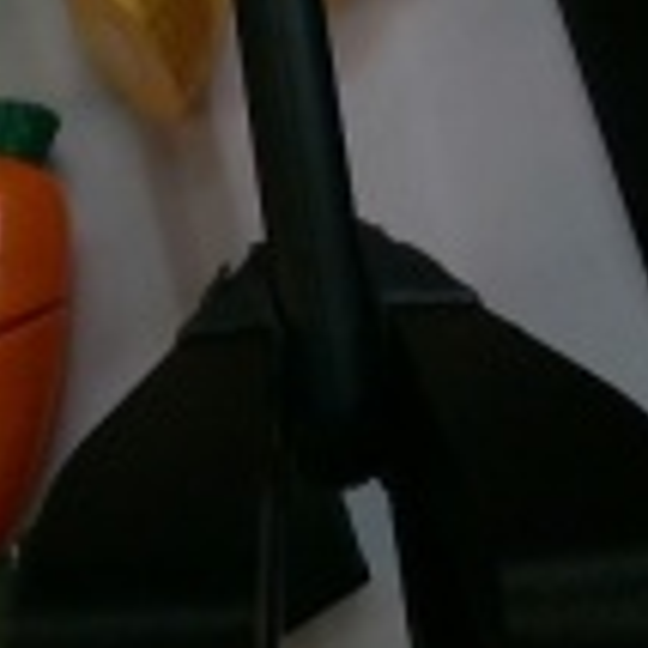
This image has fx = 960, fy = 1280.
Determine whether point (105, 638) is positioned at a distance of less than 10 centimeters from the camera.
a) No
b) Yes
b
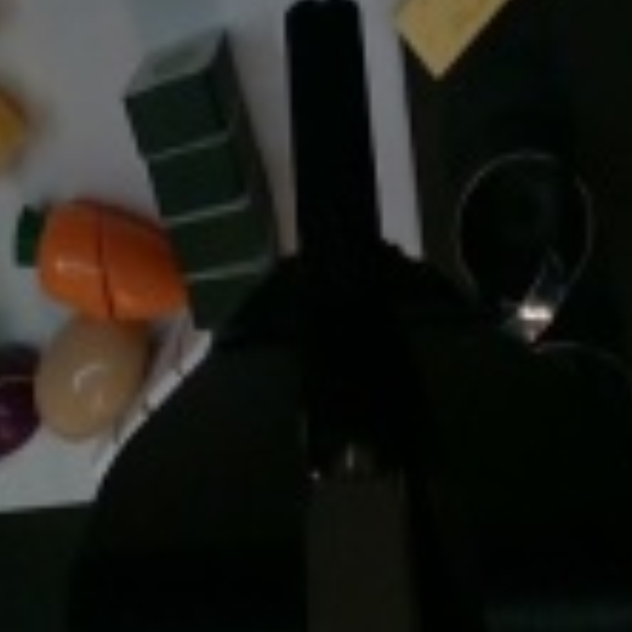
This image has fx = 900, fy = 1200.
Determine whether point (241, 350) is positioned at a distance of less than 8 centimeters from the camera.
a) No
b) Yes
a
